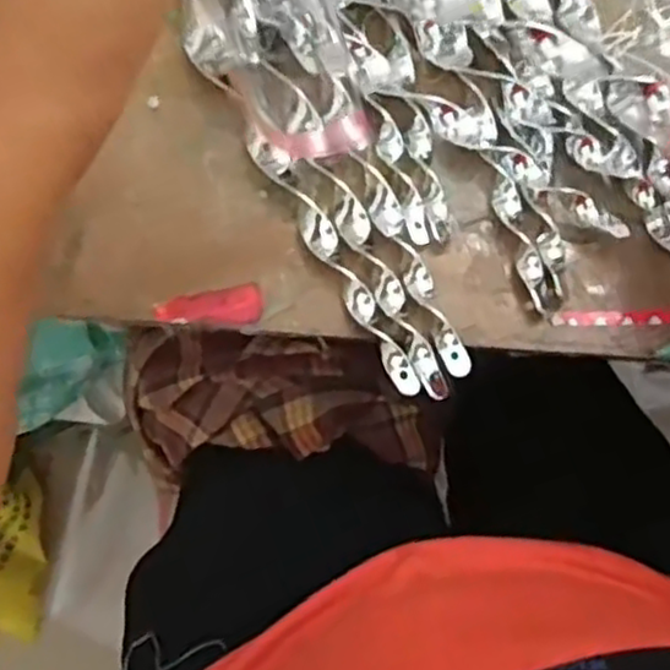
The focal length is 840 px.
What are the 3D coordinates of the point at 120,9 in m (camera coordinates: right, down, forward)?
(-0.058, -0.088, 0.230)

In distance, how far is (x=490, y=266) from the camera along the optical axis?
387 millimetres

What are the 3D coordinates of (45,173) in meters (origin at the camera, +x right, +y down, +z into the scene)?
(-0.080, -0.045, 0.235)

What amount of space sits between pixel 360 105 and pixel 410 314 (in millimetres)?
102

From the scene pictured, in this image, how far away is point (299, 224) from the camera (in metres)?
0.39

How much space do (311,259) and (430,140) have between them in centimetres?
7.9

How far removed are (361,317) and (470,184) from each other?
0.273ft

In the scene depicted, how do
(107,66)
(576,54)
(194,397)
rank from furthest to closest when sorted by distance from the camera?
1. (194,397)
2. (576,54)
3. (107,66)

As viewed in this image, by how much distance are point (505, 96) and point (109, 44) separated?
22.1cm

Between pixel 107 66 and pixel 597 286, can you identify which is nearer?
pixel 107 66

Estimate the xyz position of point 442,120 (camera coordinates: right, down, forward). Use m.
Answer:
(0.051, -0.101, 0.394)

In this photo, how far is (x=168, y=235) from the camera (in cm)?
39.6

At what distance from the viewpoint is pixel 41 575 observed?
40.97 inches

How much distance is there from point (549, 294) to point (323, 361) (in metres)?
0.14

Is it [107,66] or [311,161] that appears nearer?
[107,66]

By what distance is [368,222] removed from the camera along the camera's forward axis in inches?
15.15

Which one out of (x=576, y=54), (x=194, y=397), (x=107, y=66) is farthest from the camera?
(x=194, y=397)

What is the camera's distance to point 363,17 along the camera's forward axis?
406 mm

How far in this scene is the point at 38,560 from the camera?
1027 millimetres

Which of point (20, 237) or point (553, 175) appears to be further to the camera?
point (553, 175)

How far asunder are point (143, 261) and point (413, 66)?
0.16m

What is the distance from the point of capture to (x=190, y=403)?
49.4 centimetres

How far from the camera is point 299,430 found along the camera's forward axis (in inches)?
18.09
